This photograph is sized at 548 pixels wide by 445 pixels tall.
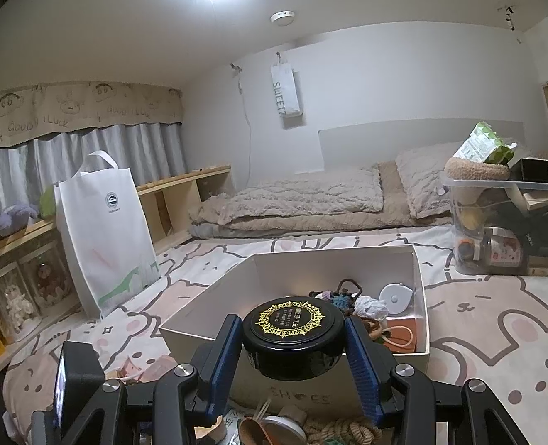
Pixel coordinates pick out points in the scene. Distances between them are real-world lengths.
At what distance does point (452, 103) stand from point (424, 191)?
63.4 centimetres

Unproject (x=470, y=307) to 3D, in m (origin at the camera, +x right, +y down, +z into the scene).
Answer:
(0.333, 0.134, 0.323)

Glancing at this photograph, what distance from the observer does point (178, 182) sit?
112.4cm

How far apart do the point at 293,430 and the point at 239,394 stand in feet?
0.293

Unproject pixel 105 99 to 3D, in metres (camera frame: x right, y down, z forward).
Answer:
(-0.870, -0.663, 0.995)

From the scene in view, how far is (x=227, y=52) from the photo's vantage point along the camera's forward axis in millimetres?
1184

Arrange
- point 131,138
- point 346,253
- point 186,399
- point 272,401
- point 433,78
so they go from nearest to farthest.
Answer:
point 186,399 → point 272,401 → point 346,253 → point 433,78 → point 131,138

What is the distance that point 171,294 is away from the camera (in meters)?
0.638

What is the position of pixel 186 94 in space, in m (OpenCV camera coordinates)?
(-0.591, -0.868, 1.488)

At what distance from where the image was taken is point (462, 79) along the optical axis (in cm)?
88.9

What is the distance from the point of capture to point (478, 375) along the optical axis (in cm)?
19.1

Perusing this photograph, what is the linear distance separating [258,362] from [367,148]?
1.264m

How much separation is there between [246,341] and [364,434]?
16.0 centimetres

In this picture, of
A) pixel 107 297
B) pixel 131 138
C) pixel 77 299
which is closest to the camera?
pixel 107 297

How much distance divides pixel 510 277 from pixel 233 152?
1.448 m

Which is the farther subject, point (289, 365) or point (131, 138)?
point (131, 138)

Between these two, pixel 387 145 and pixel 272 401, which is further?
pixel 387 145

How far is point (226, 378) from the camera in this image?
0.262 ft

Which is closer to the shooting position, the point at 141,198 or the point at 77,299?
the point at 77,299

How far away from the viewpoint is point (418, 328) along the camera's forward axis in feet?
0.881

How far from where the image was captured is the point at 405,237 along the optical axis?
2.123ft

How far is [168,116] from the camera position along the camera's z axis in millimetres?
1429

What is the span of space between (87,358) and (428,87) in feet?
4.804
